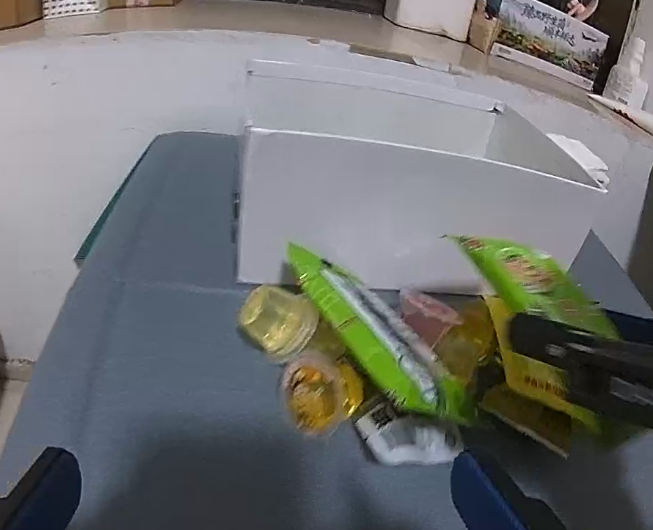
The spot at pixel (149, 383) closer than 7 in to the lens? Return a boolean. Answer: False
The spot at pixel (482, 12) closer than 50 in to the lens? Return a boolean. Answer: True
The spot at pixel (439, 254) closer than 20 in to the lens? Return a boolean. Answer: True
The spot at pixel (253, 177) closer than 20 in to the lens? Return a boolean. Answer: True
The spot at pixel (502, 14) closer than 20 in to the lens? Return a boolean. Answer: False
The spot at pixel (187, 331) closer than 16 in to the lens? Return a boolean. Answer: True
